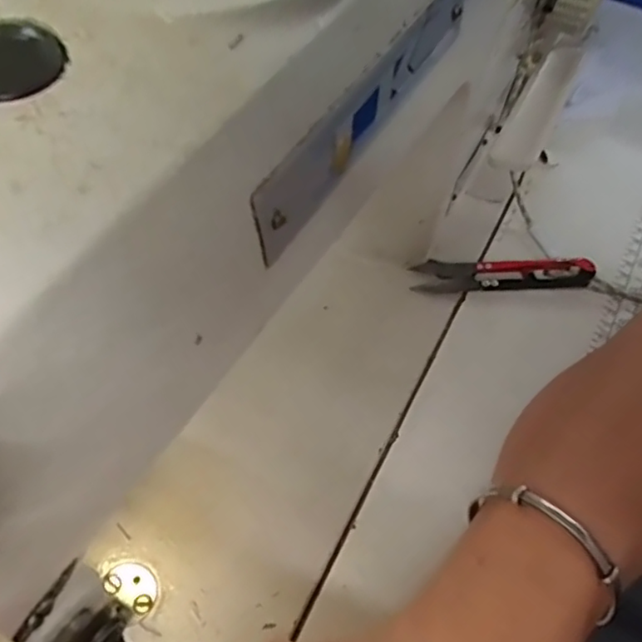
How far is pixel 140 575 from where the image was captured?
0.885 feet

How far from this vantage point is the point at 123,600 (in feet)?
0.867

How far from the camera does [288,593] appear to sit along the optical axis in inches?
10.58

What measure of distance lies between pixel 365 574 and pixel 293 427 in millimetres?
78

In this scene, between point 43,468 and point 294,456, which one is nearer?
point 43,468

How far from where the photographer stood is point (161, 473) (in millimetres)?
289

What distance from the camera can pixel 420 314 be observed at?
0.344 metres

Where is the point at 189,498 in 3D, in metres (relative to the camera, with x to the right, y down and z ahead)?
(-0.062, 0.084, 0.286)

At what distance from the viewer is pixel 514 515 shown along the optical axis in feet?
0.779

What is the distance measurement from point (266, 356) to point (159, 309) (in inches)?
8.45

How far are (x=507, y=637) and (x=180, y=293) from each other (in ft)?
0.586

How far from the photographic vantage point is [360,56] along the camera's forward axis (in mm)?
144

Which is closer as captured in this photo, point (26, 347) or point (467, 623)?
point (26, 347)

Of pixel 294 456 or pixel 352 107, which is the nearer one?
pixel 352 107

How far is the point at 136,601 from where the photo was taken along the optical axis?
26.5 cm

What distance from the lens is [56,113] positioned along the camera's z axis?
10.1 cm

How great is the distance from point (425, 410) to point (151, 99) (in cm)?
23.9

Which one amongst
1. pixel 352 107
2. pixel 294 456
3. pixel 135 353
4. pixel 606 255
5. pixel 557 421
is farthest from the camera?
pixel 606 255

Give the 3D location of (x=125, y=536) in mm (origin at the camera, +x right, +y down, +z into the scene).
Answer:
(-89, 98, 277)

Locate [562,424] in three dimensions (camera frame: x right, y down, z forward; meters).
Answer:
(0.105, 0.045, 0.262)

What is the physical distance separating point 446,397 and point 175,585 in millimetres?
159

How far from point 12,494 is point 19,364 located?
0.075ft

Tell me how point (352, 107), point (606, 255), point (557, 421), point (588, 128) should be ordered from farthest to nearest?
point (588, 128) → point (606, 255) → point (557, 421) → point (352, 107)
